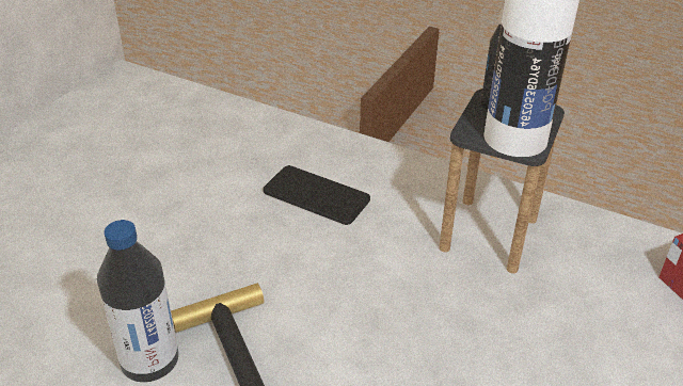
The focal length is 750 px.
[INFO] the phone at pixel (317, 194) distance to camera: 1.090 meters
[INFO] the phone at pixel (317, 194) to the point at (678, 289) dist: 0.502 meters
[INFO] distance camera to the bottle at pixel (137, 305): 0.770 meters
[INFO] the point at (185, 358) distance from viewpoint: 0.873 meters
